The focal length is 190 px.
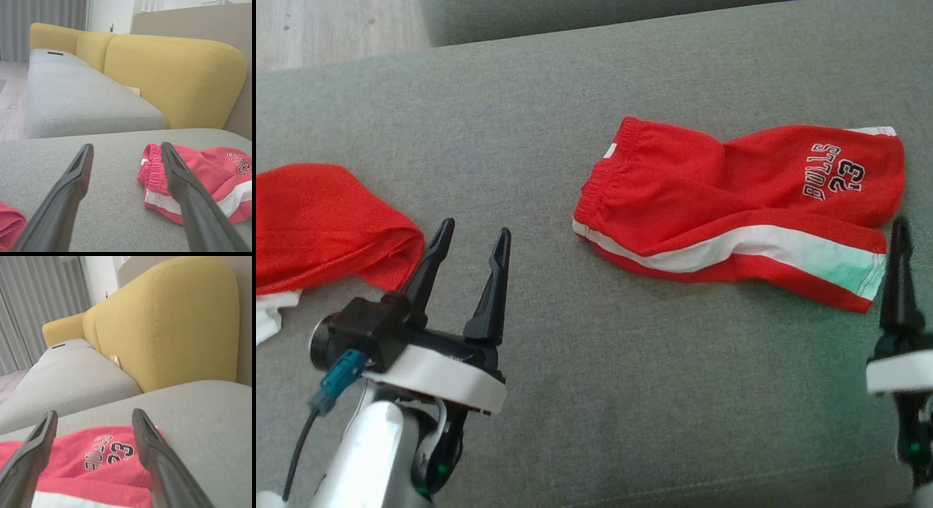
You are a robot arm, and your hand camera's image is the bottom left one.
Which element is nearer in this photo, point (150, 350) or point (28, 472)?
point (28, 472)

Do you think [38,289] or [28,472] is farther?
[38,289]

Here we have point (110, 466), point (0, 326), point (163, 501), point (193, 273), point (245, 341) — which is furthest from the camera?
point (0, 326)

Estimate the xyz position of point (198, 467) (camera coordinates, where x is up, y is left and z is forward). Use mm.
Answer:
(-105, -87, 233)

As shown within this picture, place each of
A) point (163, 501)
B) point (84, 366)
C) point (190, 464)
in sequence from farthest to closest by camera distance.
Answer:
1. point (84, 366)
2. point (190, 464)
3. point (163, 501)

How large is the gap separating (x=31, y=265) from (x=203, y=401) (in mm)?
3860

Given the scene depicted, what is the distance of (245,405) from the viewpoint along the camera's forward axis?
357 millimetres

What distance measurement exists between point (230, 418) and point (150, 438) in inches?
11.24

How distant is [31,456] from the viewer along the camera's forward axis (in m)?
0.070

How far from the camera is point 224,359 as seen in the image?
2.197ft

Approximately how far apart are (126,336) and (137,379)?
0.186 m

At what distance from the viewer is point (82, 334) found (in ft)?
9.137

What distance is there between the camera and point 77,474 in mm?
210

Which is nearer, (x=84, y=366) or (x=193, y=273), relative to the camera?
(x=193, y=273)

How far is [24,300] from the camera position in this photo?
3.225 m

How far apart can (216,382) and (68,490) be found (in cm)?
44.4

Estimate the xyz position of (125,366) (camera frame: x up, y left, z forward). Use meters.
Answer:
(0.073, 0.005, 0.910)

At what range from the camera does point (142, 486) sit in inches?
7.69

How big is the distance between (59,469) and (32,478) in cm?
18.2

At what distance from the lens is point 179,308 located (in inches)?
22.70

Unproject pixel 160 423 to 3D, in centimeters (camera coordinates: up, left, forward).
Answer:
(-7.3, -5.8, 32.9)

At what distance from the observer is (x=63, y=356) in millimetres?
1257

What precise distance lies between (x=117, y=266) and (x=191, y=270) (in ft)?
4.483
